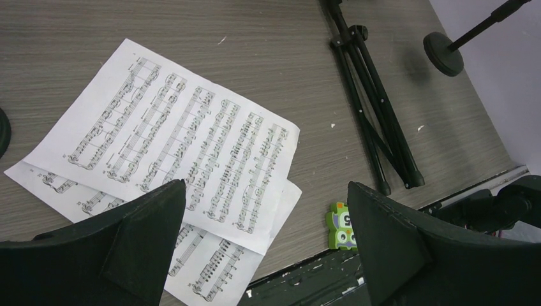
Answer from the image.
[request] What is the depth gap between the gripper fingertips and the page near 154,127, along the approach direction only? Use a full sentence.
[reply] Projected onto the approach axis, the distance from the fingertips to the page near 154,127 comes to 18.2 cm.
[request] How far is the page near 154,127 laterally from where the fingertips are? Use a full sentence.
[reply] To line the gripper up with the page near 154,127, it needs to move 15.2 cm left.
